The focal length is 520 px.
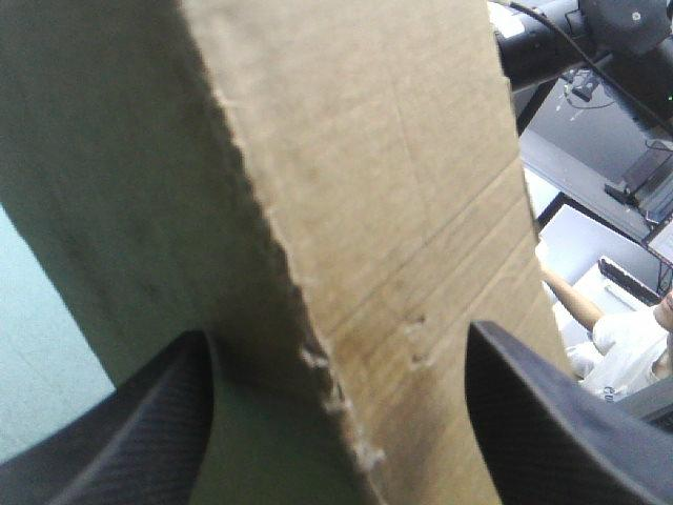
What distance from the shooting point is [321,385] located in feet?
0.335

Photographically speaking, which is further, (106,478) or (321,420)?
(321,420)

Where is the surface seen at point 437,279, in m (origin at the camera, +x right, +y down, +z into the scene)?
(0.028, 0.014, 0.137)

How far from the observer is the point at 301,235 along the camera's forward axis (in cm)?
9.8

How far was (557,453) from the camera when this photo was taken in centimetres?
7.6

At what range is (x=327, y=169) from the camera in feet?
0.346

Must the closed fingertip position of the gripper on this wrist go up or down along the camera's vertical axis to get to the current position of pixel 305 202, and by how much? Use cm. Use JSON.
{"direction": "up", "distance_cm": 3.6}

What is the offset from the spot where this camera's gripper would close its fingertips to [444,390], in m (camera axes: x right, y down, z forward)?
(0.027, 0.011, 0.015)

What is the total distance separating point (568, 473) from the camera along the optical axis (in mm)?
72

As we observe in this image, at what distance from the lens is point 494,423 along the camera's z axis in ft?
0.333

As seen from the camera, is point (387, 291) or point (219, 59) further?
point (387, 291)

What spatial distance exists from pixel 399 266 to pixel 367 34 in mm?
55

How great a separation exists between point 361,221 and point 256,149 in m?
0.032

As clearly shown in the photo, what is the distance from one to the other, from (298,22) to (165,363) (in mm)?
70

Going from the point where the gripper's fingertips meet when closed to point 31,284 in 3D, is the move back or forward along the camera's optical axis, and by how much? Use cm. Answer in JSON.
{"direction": "forward", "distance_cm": 35.3}

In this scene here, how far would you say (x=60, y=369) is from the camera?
0.424 m

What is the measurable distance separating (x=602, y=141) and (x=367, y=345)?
106.12 inches

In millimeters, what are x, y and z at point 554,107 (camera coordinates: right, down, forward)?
(1034, -553, 2438)

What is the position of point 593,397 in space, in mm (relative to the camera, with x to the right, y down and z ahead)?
(42, 27, 84)

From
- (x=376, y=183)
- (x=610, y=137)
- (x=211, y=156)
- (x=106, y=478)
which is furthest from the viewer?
(x=610, y=137)

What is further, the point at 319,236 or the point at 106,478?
the point at 319,236

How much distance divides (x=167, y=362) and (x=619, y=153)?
9.076ft

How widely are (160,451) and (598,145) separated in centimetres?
273.5

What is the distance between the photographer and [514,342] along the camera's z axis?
10.3 cm

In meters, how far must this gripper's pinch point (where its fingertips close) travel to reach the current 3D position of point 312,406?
0.016

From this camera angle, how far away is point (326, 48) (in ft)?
0.355

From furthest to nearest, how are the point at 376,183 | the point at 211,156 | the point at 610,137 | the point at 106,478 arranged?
the point at 610,137, the point at 376,183, the point at 211,156, the point at 106,478
